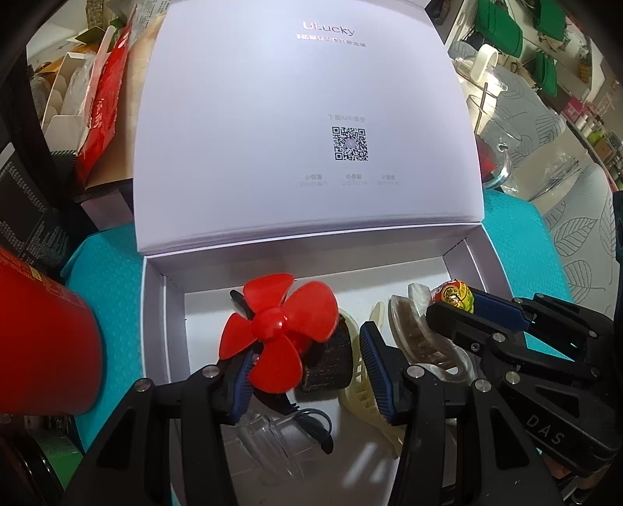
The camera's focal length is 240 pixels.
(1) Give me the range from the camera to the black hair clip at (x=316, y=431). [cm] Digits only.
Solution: 10.7
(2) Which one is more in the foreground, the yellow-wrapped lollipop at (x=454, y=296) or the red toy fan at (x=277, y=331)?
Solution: red toy fan
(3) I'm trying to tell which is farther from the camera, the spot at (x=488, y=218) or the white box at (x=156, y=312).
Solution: spot at (x=488, y=218)
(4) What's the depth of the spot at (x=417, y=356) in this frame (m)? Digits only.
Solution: 0.136
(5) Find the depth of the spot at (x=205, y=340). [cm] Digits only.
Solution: 13.5
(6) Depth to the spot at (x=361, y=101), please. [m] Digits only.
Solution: 0.107
